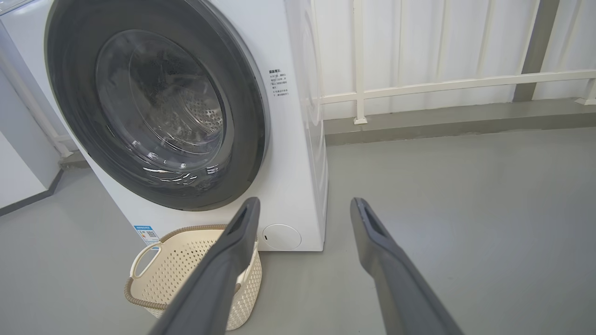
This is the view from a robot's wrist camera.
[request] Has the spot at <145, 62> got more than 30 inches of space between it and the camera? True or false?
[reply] False
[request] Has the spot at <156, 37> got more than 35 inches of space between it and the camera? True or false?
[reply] False
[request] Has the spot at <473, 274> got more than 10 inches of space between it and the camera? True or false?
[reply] True
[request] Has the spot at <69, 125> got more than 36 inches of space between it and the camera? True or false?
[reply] False
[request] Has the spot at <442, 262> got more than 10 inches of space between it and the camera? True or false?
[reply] True
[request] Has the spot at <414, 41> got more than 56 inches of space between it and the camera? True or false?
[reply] False
